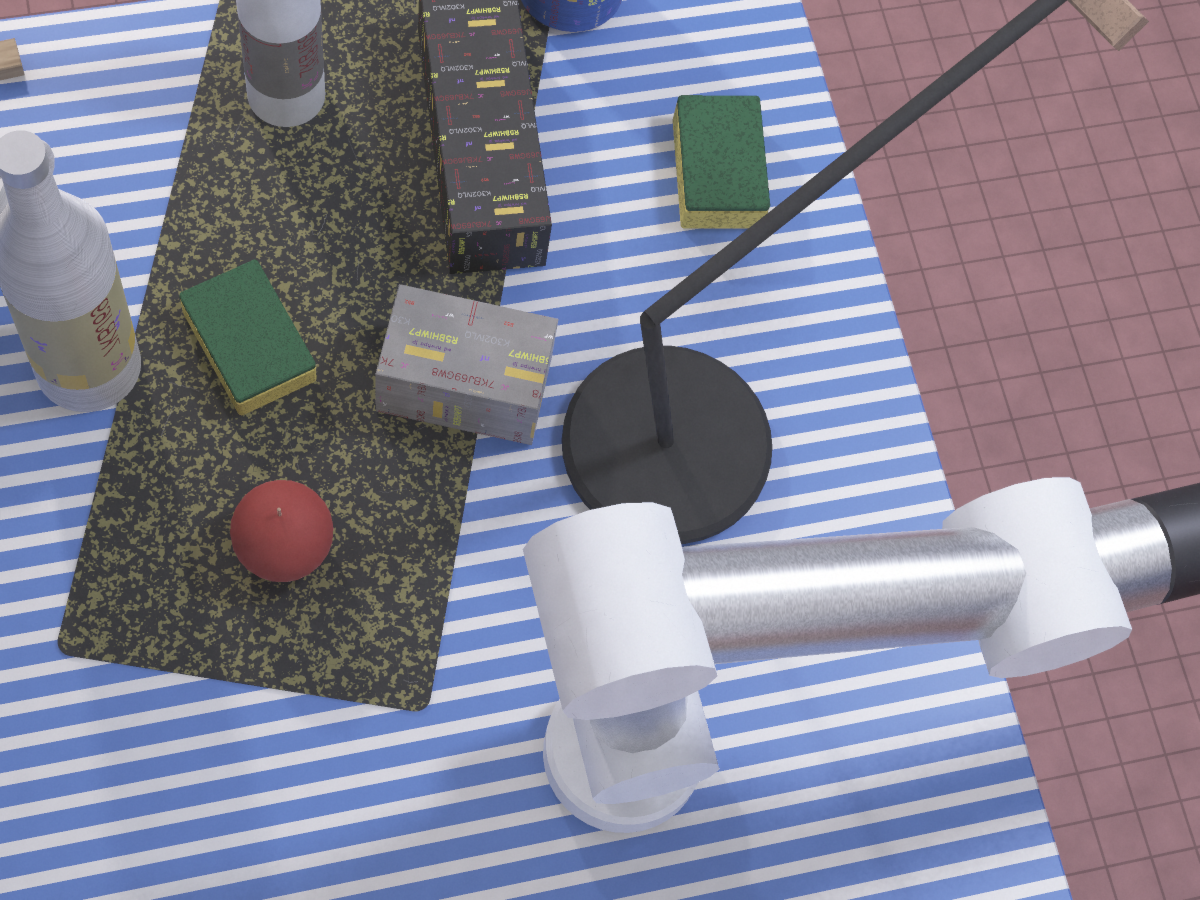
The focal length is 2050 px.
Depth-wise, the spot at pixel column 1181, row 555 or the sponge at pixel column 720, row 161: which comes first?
The nearer one is the spot at pixel column 1181, row 555.
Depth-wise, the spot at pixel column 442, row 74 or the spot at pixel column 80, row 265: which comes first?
The nearer one is the spot at pixel column 80, row 265.
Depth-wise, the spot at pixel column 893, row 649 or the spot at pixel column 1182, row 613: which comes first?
The nearer one is the spot at pixel column 893, row 649.
